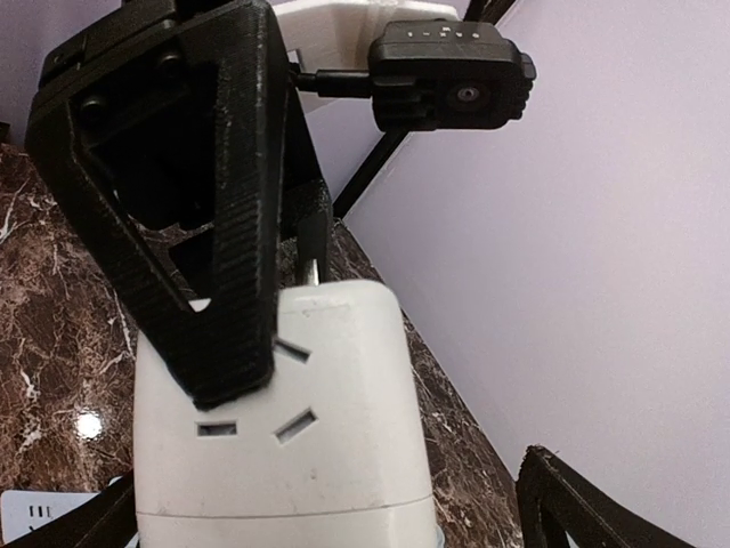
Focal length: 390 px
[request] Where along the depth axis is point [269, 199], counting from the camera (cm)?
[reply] 6.8 centimeters from the camera.
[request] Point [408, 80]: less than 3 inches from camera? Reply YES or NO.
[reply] NO
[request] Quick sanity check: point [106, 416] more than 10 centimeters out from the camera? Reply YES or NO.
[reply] YES
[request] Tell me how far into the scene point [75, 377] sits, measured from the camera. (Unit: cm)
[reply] I'd say 28.1 centimeters.
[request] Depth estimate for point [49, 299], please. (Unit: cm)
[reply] That's 30.9 centimeters.
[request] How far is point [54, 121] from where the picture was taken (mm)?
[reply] Point [54, 121] sits about 64 millimeters away.
